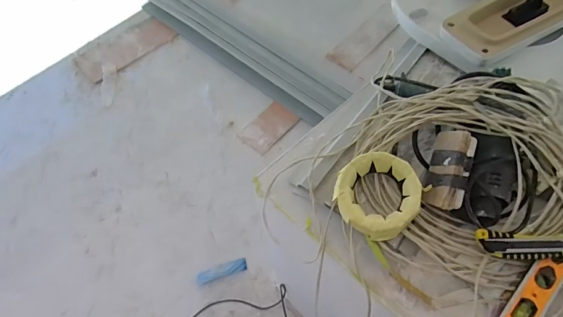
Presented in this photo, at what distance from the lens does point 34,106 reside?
1.835 meters

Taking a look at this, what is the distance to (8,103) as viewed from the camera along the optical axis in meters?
1.862

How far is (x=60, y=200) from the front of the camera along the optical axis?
5.136 feet

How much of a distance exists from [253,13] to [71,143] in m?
1.124

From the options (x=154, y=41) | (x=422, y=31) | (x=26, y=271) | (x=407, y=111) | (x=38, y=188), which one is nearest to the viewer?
(x=407, y=111)

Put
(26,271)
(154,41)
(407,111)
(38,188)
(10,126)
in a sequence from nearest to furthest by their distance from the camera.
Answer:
(407,111), (26,271), (38,188), (10,126), (154,41)

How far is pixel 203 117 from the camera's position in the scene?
1.767 metres

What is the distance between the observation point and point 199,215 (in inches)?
59.62

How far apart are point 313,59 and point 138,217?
1.118 m

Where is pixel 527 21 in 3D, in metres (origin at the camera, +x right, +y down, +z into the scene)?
(0.459, -0.256, 0.682)

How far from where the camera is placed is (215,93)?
1.811 m

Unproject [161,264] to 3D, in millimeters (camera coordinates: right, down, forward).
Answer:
(-466, 409, 1415)

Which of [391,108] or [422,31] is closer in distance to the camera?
[391,108]

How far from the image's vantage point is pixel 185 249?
1.442 metres

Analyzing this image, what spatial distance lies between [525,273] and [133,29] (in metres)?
2.152

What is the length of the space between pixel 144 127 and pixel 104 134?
199 mm

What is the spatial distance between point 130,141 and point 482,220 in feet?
5.234

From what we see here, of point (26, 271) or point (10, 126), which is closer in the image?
point (26, 271)

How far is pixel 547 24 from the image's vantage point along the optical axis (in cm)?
66.9

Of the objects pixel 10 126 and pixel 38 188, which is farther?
pixel 10 126

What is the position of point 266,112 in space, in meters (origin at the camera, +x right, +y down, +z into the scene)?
(-0.069, -0.215, 1.724)

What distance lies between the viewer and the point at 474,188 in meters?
0.539

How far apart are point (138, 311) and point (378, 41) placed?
161.0cm
